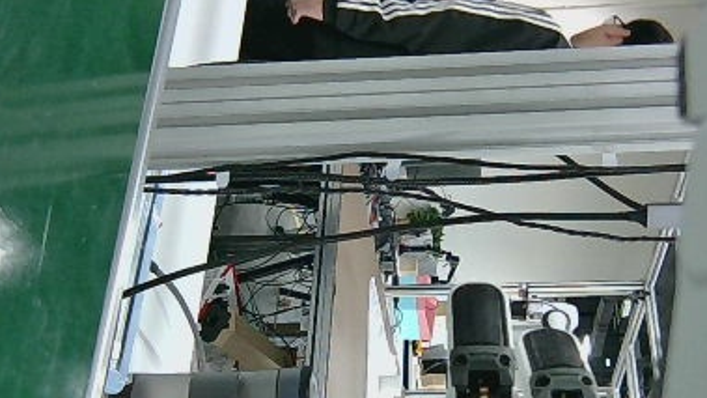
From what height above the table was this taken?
4.8 inches
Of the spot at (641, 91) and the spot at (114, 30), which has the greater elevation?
the spot at (641, 91)
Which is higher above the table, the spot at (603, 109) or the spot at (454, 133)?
the spot at (603, 109)
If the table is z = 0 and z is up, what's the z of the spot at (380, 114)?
2.9 inches
